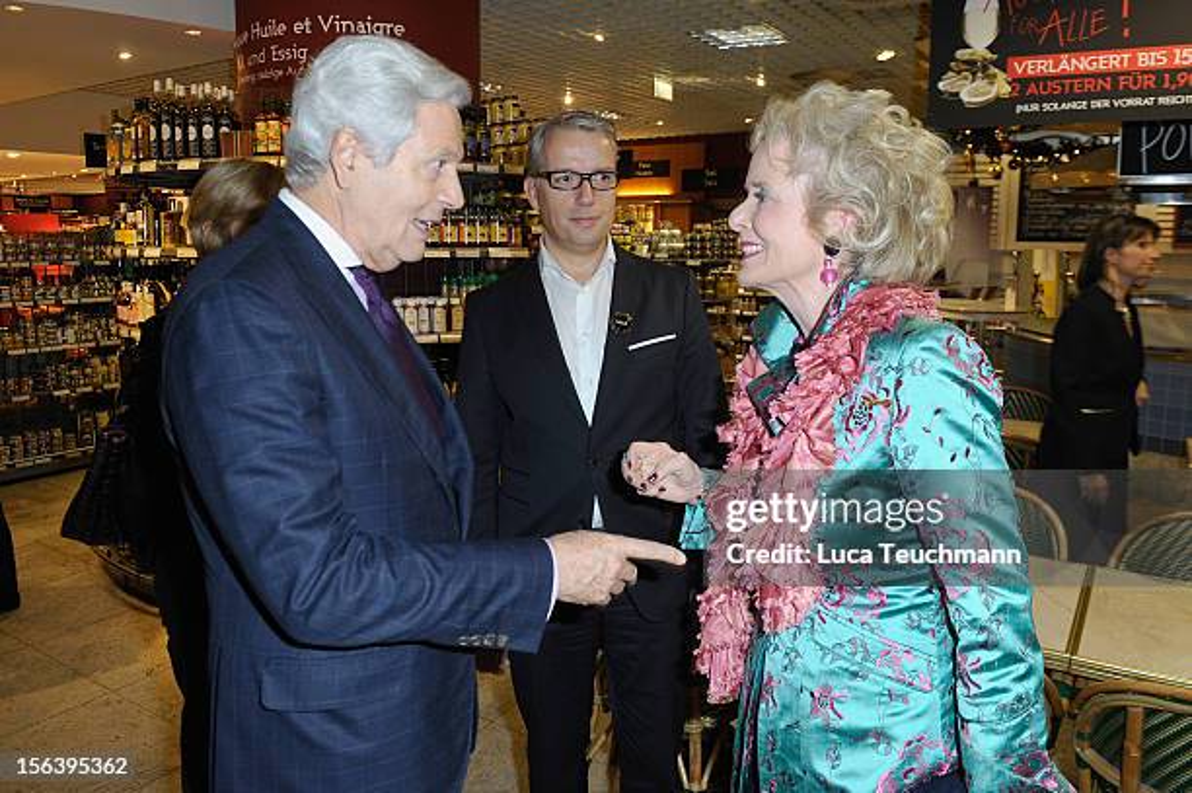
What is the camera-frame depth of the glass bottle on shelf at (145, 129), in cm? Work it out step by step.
Edge pixels: (145, 97), (146, 160)
Physical size across the view: about 37.4 cm
Size in pixels = sqrt((146 - 145)^2 + (160 - 97)^2) = 63 px
Focal length: about 900 px
Distance = focal length * physical size / size in pixels = 900 * 37.4 / 63 = 534.3 cm
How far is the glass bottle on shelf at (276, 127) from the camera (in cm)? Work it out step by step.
Edge pixels: (275, 99), (275, 154)
Physical size across the view: about 28.4 cm
Size in pixels = 154 - 99 = 55 px
Distance = focal length * physical size / size in pixels = 900 * 28.4 / 55 = 464.7 cm
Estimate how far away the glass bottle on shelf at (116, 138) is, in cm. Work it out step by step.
Edge pixels: (118, 110), (115, 166)
Physical size across the view: about 35.0 cm
Size in pixels = sqrt((118 - 115)^2 + (166 - 110)^2) = 56 px
Distance = focal length * physical size / size in pixels = 900 * 35.0 / 56 = 562.5 cm
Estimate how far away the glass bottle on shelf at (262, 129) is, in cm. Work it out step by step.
Edge pixels: (263, 103), (263, 155)
Physical size across the view: about 27.2 cm
Size in pixels = 155 - 103 = 52 px
Distance = focal length * physical size / size in pixels = 900 * 27.2 / 52 = 470.8 cm
